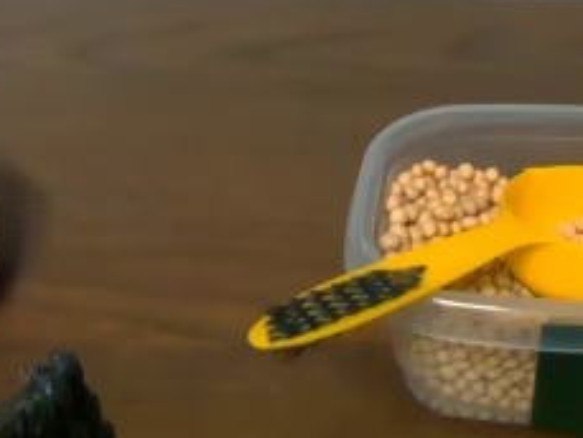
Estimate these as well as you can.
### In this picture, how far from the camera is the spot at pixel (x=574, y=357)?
approx. 24.9 centimeters

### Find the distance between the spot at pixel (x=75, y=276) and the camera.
approx. 38.2 centimeters

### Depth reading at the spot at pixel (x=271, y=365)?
approx. 33.0 centimeters

